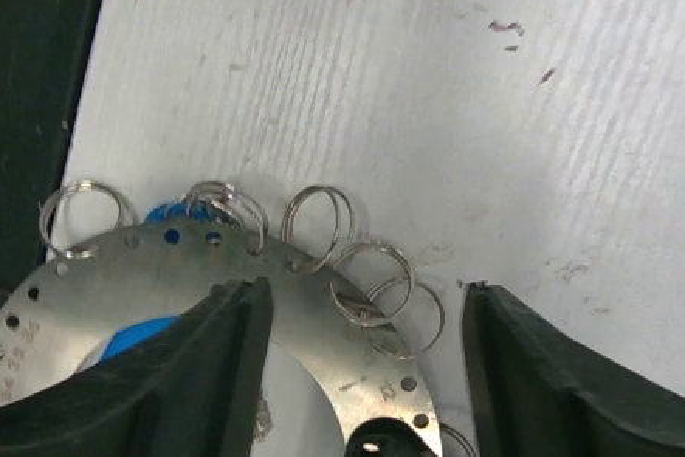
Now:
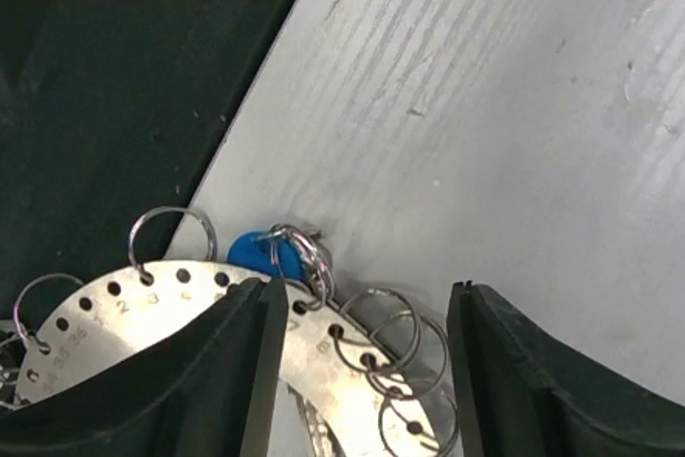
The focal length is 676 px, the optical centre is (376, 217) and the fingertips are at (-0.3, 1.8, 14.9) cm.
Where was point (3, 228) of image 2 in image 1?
out of view
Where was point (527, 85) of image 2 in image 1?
[327, 14]
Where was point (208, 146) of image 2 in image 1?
[57, 157]
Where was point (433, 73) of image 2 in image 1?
[242, 27]
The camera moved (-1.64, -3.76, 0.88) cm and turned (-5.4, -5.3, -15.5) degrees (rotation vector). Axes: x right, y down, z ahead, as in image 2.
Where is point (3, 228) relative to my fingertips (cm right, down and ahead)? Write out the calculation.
Same point in image 1: out of view, so can't triangulate
Estimated depth ≈ 21.0 cm
Right of the camera = (x - centre x) * depth / focal length = (3 - 376) * 21.0 / 676 = -11.6 cm
Down from the camera = (y - centre y) * depth / focal length = (228 - 217) * 21.0 / 676 = 0.3 cm
Offset = (right, down, depth) - fingertips = (-11.6, 0.3, 21.0) - (-0.3, 1.8, 14.9) = (-11.3, -1.5, 6.1) cm
Between the fingers? no
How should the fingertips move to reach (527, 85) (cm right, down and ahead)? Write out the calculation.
Same point in image 1: (327, 14)
Lens distortion: small
Without the rotation = (327, 14) rotated by (5.4, 5.3, 15.5) degrees = (455, -55)
Disparity in y = -55 - 85 = -140 px
Pixels from centre = -55 - 217 = -272 px
Depth = (focal length * move down - pixels from centre * move ahead) / disparity = (676 * (-3.76) - (-272) * 0.88) / (-140) = (-2541.76 - (-239.36)) / (-140) = -2302.4 / (-140) = 16.4 cm
Right of the camera = (x - centre x) * depth / focal length = (527 - 376) * 16.4 / 676 = 3.7 cm
Down from the camera = (y - centre y) * depth / focal length = (85 - 217) * 16.4 / 676 = -3.2 cm
Offset = (right, down, depth) - fingertips = (3.7, -3.2, 16.4) - (-0.3, 1.8, 14.9) = (4.0, -5.0, 1.5) cm
Between the fingers? no
